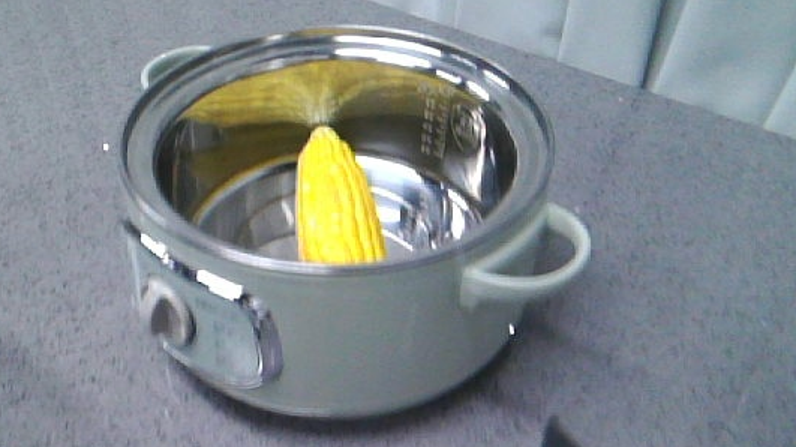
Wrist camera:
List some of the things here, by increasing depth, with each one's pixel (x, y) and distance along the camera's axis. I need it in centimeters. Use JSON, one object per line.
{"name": "yellow corn cob", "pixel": [338, 222], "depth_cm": 41.6}
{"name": "gray-green cooking pot", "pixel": [456, 155], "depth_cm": 48.3}

